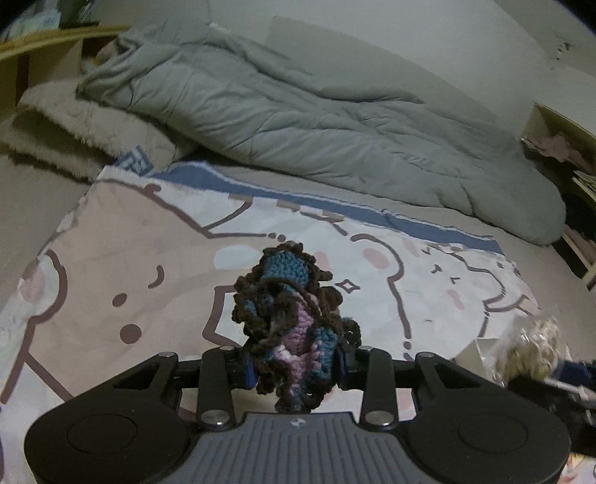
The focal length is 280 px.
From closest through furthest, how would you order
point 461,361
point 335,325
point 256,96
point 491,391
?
point 491,391
point 335,325
point 461,361
point 256,96

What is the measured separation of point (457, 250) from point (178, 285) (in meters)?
0.558

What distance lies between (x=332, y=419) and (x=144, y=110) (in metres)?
0.588

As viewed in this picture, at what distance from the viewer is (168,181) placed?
407mm

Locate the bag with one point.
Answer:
(529, 346)

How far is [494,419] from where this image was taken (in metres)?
0.050

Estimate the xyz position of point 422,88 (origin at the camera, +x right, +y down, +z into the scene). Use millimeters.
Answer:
(541, -798, 920)

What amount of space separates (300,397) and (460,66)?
1.431 metres

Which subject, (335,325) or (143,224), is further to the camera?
(143,224)

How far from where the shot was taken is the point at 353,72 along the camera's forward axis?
86.9 cm

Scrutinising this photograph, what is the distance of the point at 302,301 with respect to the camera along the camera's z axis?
12.4 centimetres

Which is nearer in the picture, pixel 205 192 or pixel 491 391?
pixel 491 391

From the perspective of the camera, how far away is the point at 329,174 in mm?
618

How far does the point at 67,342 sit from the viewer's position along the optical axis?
0.693 ft

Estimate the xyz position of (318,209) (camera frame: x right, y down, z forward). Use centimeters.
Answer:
(3.6, -11.0, 47.3)

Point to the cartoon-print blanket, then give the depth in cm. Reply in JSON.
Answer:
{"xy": [123, 268], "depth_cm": 30.0}

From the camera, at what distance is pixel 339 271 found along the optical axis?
400 mm

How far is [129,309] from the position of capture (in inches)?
10.61

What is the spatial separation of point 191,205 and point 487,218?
89.3cm
